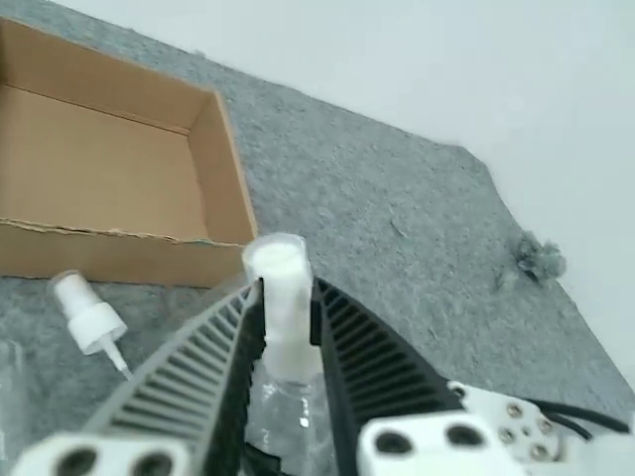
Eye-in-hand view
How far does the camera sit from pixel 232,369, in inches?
About 3.8 inches

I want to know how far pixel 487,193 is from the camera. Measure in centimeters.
About 77.4 centimeters

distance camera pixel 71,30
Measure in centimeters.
About 41.9 centimeters

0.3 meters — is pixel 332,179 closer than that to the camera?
Nope

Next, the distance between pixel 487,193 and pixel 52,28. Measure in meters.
About 0.660 meters

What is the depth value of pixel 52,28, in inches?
About 16.1 inches

